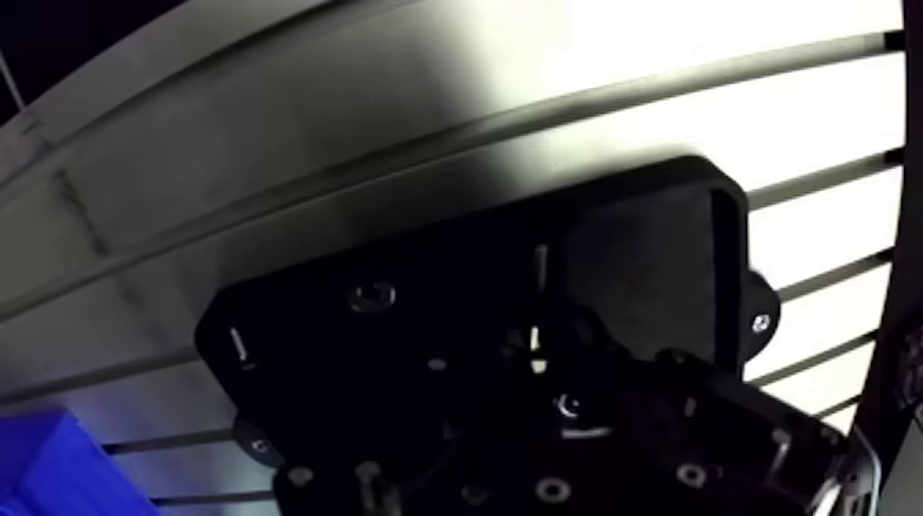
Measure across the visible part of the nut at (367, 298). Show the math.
Physical size ≈ 1.8 cm
Endpoints: (348, 302), (396, 293)
Apparent size = √((396 - 348)² + (302 - 293)²) = 49 px
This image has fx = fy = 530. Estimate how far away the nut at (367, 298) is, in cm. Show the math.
Distance = focal length × physical size / apparent size = 530 × 1.8 / 49 = 19.5 cm
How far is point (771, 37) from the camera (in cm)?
13.9
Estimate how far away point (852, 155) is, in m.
0.158
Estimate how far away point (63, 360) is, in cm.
21.1
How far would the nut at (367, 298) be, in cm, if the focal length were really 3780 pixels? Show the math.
Distance = focal length × physical size / apparent size = 3780 × 1.8 / 49 = 138.9 cm
